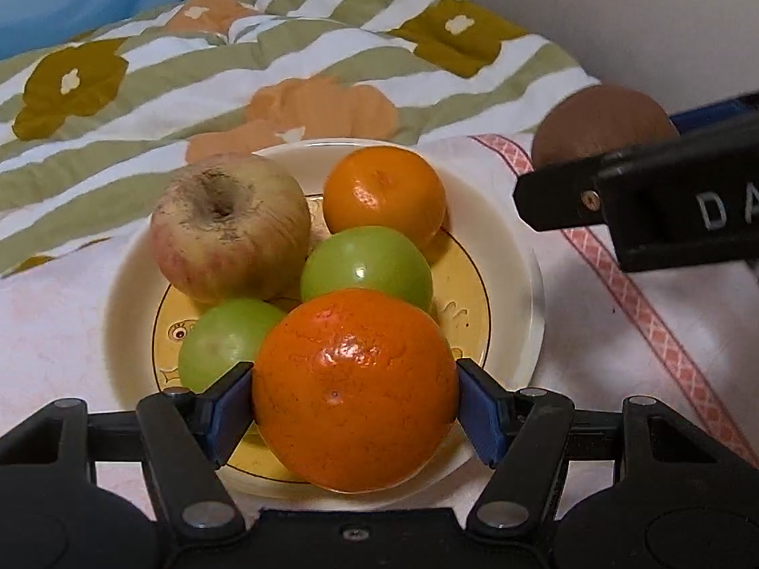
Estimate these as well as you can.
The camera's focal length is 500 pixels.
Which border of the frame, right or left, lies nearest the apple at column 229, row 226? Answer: left
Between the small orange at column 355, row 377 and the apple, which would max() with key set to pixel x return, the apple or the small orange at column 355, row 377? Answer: the small orange
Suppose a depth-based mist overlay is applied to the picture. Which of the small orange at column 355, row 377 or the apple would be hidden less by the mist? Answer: the small orange
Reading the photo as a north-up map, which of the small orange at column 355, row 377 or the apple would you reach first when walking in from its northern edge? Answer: the apple
